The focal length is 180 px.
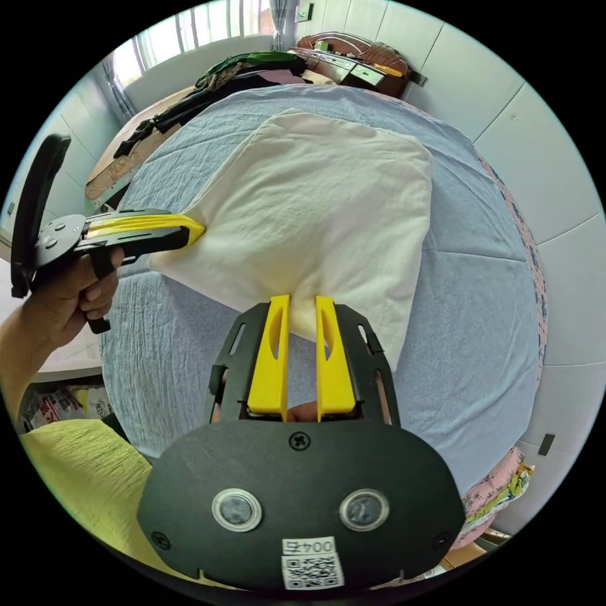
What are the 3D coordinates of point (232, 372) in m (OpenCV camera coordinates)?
(-0.031, 0.028, 0.070)

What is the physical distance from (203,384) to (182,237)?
0.497 feet

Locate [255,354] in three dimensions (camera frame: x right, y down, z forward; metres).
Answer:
(-0.023, 0.022, 0.077)

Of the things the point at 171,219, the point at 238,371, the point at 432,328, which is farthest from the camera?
the point at 432,328

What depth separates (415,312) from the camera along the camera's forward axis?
0.606ft

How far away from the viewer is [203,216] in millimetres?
163

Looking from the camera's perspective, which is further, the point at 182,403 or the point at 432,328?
the point at 432,328

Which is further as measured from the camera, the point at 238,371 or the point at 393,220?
the point at 393,220

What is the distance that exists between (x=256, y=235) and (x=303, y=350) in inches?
4.81

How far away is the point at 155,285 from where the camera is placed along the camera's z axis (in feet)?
0.548

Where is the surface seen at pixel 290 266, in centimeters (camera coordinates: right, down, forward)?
(-1.3, -3.8, 16.2)

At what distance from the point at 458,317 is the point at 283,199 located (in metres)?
0.273

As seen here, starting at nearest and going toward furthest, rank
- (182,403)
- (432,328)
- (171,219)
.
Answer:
(171,219), (182,403), (432,328)

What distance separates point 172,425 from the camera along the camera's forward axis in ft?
0.483

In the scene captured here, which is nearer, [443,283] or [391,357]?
[391,357]

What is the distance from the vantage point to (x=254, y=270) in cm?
15.6

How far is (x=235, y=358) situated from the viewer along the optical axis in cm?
7.5

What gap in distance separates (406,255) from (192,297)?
0.242 metres

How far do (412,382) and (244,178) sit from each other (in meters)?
0.313

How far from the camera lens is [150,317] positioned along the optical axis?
16.3 centimetres

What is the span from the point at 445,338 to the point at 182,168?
1.557ft

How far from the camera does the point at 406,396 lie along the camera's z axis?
6.73 inches

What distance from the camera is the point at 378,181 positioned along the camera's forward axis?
0.599ft
